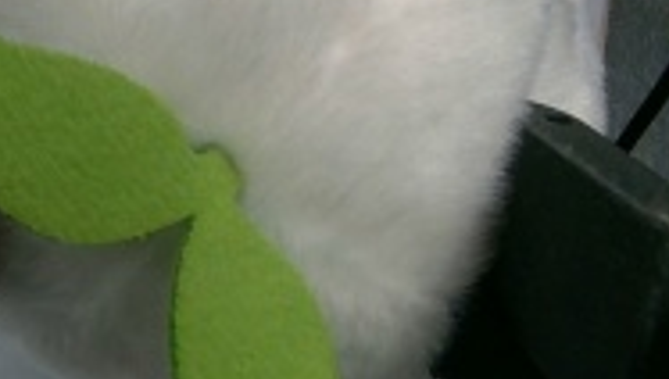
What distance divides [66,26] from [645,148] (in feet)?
4.464

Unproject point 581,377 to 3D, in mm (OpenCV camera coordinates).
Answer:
(24, 18, 87)

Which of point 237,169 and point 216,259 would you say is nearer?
point 216,259

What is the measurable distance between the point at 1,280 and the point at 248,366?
3.6 cm

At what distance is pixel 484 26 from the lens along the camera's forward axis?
8.2 cm

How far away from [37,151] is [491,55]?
0.046 meters

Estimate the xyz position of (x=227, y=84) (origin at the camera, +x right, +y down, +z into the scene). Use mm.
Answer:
(-13, -12, 91)

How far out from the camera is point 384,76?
86 millimetres

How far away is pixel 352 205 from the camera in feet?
0.279

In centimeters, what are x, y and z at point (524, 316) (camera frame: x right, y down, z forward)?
(2.0, 1.4, 9.5)

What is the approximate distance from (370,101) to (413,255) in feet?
0.057

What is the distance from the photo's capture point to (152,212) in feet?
0.230

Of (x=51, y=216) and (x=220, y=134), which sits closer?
(x=51, y=216)

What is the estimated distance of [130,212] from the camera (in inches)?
2.74

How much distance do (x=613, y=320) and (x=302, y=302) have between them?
0.029m

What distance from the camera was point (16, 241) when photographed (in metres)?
0.086

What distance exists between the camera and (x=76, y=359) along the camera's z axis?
93 mm

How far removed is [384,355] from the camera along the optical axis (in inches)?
3.54

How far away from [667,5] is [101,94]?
163.5cm

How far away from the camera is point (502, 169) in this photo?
0.297 feet
